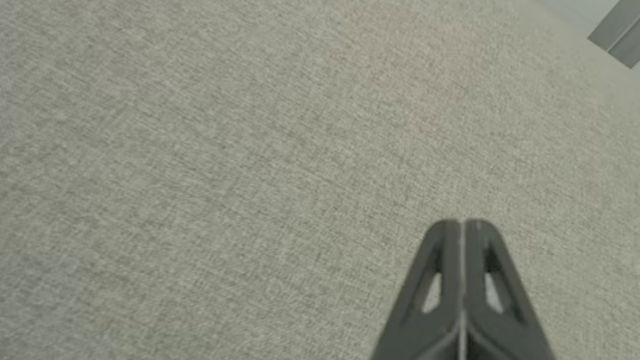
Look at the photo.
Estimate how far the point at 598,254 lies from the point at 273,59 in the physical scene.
roughly 0.159m
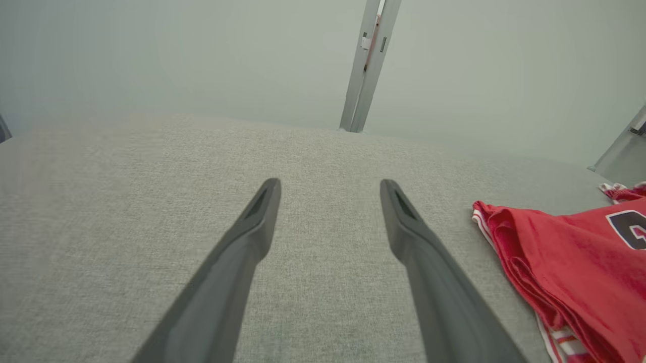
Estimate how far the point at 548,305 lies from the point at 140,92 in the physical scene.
roughly 0.863m
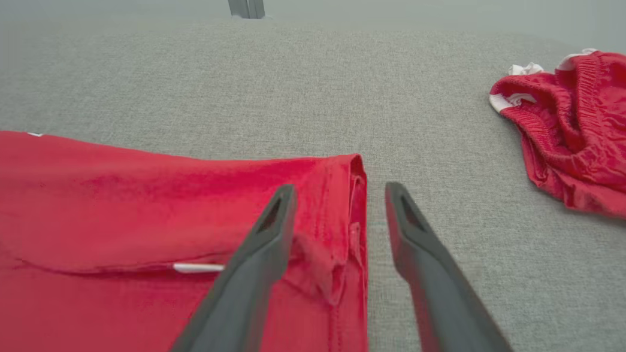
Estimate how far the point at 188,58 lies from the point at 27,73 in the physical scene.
roughly 0.154m
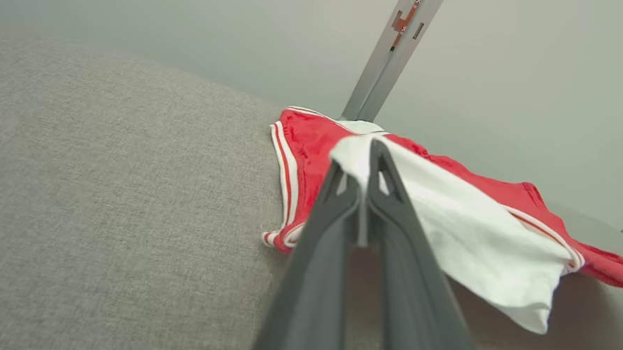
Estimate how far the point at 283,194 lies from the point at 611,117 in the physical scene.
roughly 0.912m
